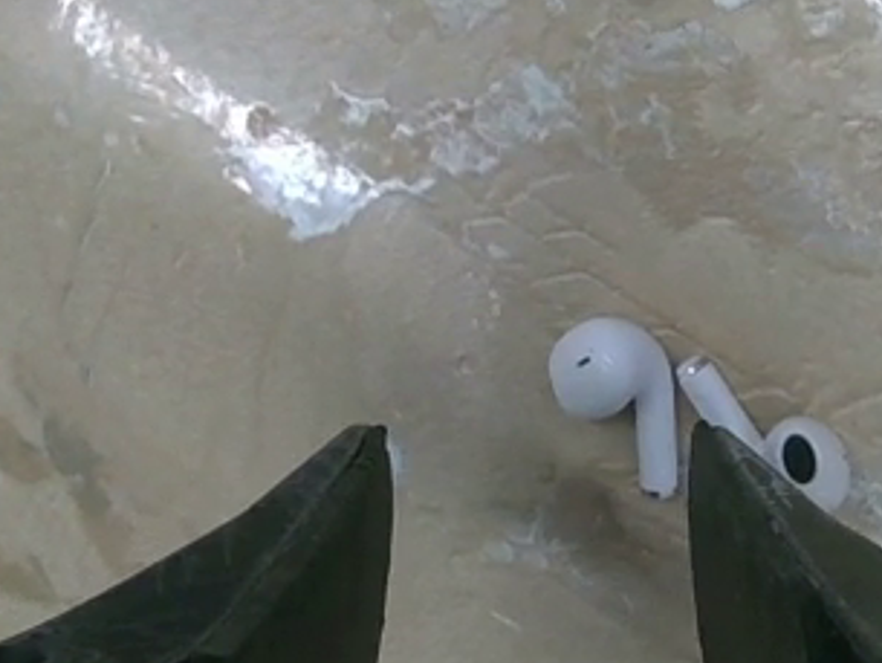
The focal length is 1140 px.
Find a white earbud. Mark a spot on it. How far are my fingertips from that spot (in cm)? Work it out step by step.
Where the fingertips would meet: pixel (535, 450), depth ≈ 14.9 cm
White earbud: pixel (611, 366), depth ≈ 18.3 cm
Ahead = object depth - fingertip depth = 18.3 - 14.9 = 3.4 cm
Right of the fingertips ≈ 1.2 cm
Down from the fingertips ≈ -0.9 cm
Total distance = √(ahead² + right² + down²) = √(3.4² + 1.2² + (-0.9)²) = 3.7 cm
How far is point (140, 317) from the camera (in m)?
0.201
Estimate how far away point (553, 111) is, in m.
0.181
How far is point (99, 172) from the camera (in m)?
0.197
